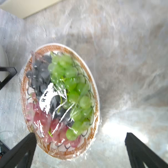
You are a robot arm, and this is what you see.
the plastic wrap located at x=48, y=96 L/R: left
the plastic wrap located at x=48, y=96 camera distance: 17 cm
